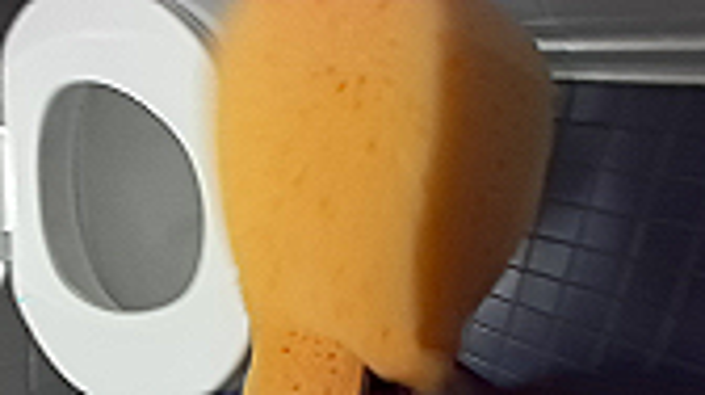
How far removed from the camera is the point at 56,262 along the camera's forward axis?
0.408 metres

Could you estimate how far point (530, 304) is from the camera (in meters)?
0.498

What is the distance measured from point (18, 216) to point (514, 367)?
66.5cm

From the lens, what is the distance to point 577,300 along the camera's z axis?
466mm

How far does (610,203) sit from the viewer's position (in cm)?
43.8

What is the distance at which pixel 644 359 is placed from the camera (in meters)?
0.430

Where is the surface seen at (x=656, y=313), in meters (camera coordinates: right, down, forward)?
(0.364, 0.130, 0.421)

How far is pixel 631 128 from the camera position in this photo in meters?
0.421

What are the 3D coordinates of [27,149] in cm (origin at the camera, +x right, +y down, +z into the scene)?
(-35.8, -5.9, 41.3)

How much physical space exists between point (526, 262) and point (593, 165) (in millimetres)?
148

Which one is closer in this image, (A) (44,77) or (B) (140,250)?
(A) (44,77)

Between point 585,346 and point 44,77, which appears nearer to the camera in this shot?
point 44,77

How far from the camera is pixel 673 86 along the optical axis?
1.307 feet

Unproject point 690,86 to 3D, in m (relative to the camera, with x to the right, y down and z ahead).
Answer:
(0.374, -0.123, 0.390)

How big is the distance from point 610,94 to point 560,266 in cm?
21.9

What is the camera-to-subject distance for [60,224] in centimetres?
43.3

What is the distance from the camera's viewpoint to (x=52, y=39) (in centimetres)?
36.2

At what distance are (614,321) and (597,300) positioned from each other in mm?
29

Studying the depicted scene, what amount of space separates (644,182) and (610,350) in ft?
0.685

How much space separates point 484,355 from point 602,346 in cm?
15.0
